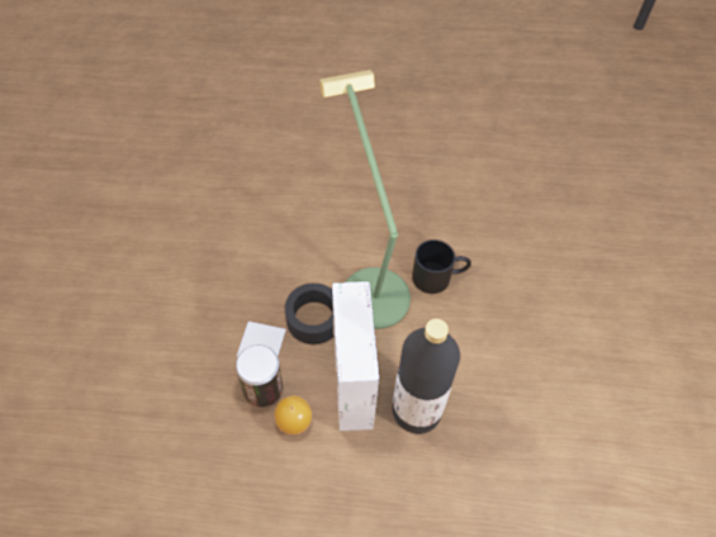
Along the viewing direction, how far away is the can seen at (x=259, y=375) in feet? About 3.6 ft
In the actual world, the bottle seen at (x=425, y=378) is how far from the mug seen at (x=435, y=260) in feet? About 1.4 ft
Which sits closer to the camera, the bottle seen at (x=425, y=378) or the mug seen at (x=435, y=260), in this frame? The bottle
Which has the larger distance to the camera, pixel (x=98, y=153) or pixel (x=280, y=336)? Pixel (x=98, y=153)
Estimate how far from the lens pixel (x=218, y=305) is. [feet] About 4.3 ft
Estimate the distance from the camera to pixel (x=193, y=99). [feet] About 5.3 ft
